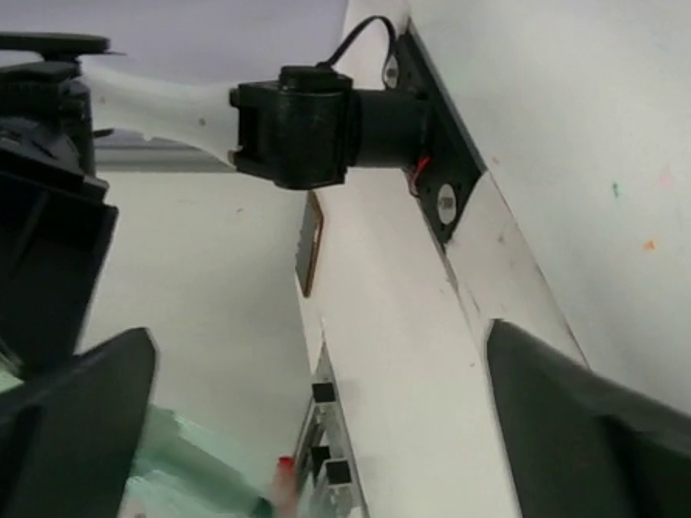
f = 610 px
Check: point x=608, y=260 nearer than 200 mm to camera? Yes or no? No.
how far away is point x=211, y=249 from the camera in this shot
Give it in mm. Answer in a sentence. The distance between the lens and point x=211, y=249 is 1046 mm.
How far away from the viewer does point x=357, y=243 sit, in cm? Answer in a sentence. From the viewpoint of this photo, point x=357, y=243 is 71.6 cm away.
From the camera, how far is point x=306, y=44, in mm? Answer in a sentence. The distance between the lens and point x=306, y=44 is 730 mm.
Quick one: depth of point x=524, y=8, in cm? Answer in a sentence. In camera coordinates, point x=524, y=8 has a depth of 35.6 cm.
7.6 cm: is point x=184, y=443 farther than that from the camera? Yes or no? Yes.
